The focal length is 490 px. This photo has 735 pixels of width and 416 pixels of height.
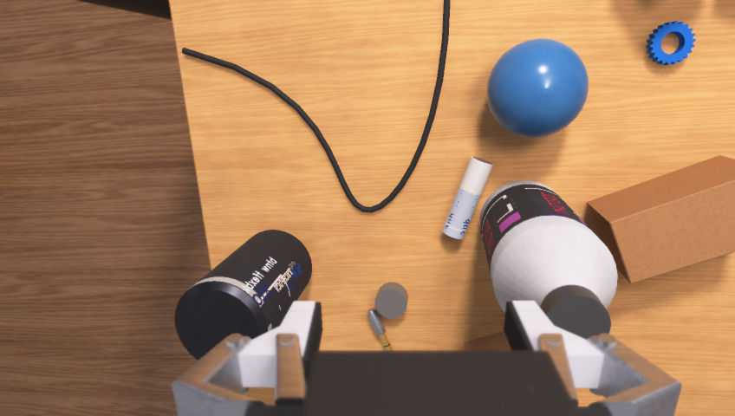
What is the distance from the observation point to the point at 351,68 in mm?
388

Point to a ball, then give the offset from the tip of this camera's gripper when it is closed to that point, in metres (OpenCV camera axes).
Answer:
(537, 87), offset (0.092, -0.112, 0.144)

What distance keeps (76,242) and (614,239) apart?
1.428m

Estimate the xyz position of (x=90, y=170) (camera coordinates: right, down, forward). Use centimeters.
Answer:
(-73.7, -10.0, 130.4)

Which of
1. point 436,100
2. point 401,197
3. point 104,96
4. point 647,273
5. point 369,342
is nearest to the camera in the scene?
point 647,273

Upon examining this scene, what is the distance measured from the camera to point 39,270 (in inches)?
55.64

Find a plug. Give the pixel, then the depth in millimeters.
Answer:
(379,328), 432 millimeters

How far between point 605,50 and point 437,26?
0.124m

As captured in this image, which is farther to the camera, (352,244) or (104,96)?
(104,96)

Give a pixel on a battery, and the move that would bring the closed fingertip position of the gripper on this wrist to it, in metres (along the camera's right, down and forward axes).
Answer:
[467,198], offset (0.063, -0.044, 0.218)

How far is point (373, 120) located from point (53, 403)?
1.657m

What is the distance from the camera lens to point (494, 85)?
0.330m

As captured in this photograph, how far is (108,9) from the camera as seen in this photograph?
3.885 feet

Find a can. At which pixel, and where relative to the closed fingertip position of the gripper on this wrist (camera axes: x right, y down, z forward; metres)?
[244,292], offset (-0.095, 0.019, 0.155)

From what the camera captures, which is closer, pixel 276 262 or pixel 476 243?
pixel 276 262

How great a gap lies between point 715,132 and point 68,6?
136.5 cm

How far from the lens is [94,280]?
139.2cm

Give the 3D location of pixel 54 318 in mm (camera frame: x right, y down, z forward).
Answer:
(-927, 327, 1449)

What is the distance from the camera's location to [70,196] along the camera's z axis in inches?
52.51

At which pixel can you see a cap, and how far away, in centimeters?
(391, 300), 41.8 centimeters

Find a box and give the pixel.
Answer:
(669,219)

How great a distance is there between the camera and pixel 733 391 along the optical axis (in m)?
0.408

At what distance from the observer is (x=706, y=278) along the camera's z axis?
388 millimetres
